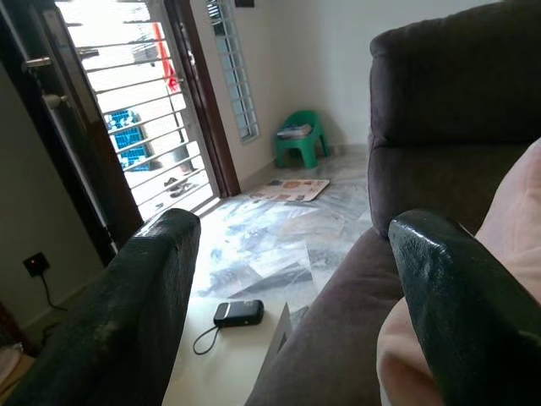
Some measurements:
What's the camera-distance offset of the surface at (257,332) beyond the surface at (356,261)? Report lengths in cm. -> 21.5cm
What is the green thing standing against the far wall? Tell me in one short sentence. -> It is a small green plastic chair.
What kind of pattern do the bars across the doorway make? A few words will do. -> Evenly spaced horizontal stripes
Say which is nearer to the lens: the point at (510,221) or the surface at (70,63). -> the point at (510,221)
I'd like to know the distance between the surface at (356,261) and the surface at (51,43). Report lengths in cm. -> 88.1cm
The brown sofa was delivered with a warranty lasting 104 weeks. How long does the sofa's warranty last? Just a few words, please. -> 104 weeks
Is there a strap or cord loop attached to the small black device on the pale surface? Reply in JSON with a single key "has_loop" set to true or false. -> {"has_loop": true}
